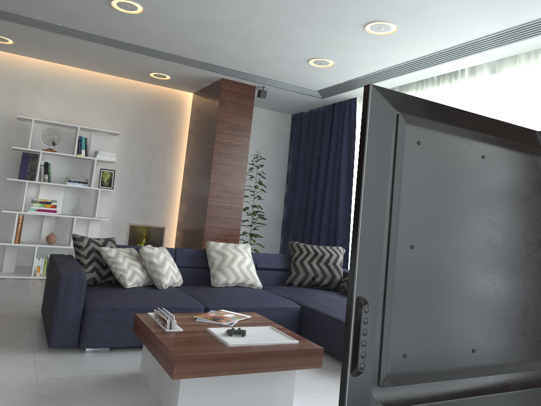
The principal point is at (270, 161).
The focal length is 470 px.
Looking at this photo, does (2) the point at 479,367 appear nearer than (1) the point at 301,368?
Yes

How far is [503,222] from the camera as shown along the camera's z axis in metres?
1.09

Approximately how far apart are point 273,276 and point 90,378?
7.54 feet

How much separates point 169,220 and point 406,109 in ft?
18.8

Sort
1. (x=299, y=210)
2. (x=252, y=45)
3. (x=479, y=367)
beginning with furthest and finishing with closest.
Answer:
1. (x=299, y=210)
2. (x=252, y=45)
3. (x=479, y=367)

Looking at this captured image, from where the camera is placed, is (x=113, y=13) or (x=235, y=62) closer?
(x=113, y=13)

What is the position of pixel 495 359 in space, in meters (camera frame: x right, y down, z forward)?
(0.51, 0.44, 1.05)

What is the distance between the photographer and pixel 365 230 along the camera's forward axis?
923 mm

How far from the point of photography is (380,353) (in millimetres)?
906

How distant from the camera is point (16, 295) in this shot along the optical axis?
4405mm

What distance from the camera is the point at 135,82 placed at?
624 centimetres

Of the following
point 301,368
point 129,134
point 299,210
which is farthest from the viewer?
point 299,210

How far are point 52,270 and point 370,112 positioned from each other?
3.17m

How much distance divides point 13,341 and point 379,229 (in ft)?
10.1

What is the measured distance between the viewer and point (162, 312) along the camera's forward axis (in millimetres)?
2638

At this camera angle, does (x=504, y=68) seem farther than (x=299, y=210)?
No

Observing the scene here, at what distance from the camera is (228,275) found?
414cm

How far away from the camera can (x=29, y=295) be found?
4.46m

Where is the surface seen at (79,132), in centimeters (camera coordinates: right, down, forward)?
(-240, -36, 588)

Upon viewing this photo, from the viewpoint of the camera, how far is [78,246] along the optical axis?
12.0 ft

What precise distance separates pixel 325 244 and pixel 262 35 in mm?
3012

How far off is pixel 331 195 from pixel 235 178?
4.37 ft

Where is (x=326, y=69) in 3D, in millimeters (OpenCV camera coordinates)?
(587, -958, 4872)
